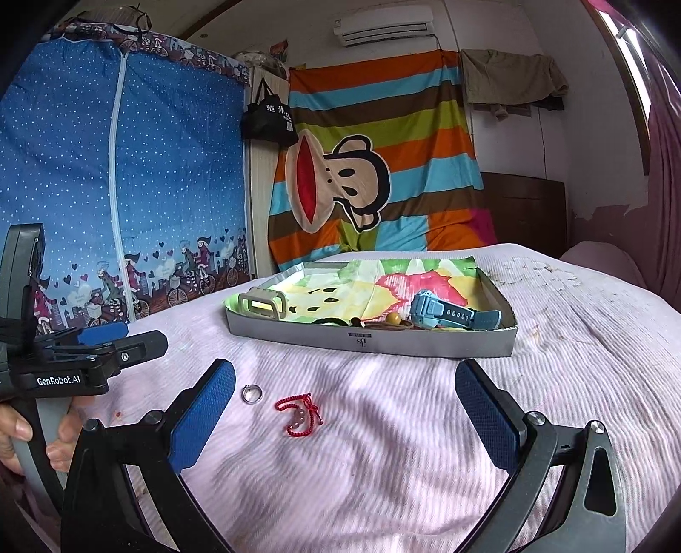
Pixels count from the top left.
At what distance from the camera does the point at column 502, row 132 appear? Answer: approximately 4.2 ft
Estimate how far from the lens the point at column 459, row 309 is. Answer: approximately 0.9 ft
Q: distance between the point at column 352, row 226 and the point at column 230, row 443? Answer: approximately 4.5 ft
